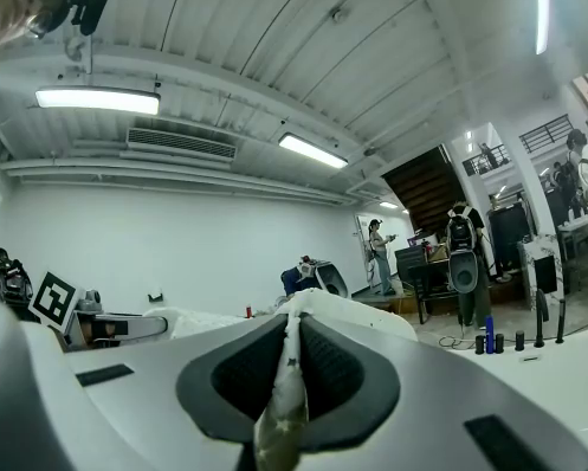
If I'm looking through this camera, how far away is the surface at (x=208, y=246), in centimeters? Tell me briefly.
The camera sees the surface at (x=208, y=246) at a depth of 234.7 centimeters.

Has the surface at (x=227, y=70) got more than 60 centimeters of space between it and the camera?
Yep

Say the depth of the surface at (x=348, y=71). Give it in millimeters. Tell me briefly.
Seen from the camera, the surface at (x=348, y=71) lies at a depth of 1362 millimeters.

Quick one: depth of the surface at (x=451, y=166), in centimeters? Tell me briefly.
The camera is separated from the surface at (x=451, y=166) by 276.1 centimeters.

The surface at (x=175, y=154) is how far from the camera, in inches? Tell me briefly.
Seen from the camera, the surface at (x=175, y=154) lies at a depth of 70.6 inches.

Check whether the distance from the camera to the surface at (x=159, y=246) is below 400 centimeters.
Yep

